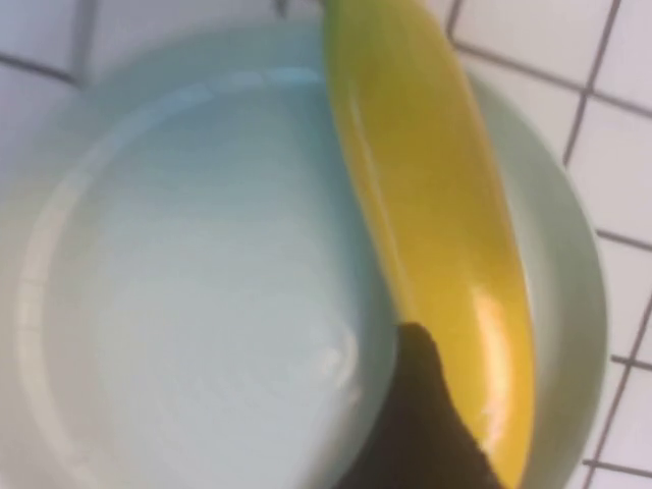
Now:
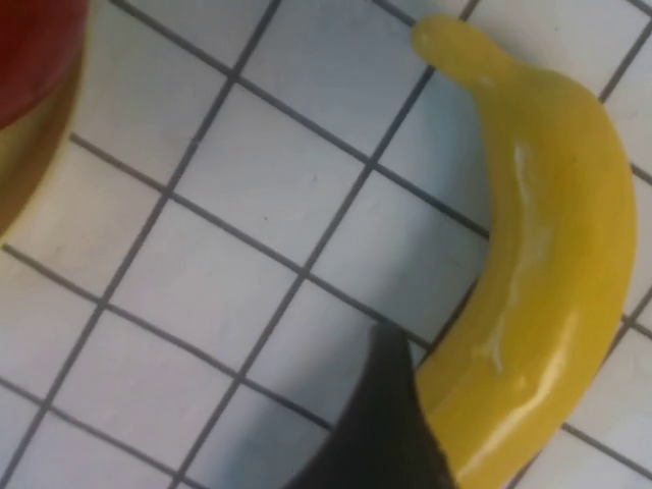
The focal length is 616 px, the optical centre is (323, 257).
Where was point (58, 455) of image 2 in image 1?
out of view
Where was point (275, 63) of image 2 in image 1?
out of view
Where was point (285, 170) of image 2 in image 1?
out of view
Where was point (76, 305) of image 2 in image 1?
out of view
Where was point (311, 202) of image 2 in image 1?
out of view
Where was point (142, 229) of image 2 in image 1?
out of view
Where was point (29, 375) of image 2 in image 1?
out of view
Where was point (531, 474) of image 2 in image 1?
out of view
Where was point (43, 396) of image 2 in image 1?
out of view
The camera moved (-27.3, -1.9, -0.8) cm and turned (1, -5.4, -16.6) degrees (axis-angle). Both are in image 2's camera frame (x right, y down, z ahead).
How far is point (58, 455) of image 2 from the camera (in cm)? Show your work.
Same point in image 1: out of view, so can't triangulate
Depth by eye ≈ 21.7 cm
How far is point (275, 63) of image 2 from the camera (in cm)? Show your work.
Same point in image 1: out of view, so can't triangulate
Depth by eye ≈ 20.0 cm
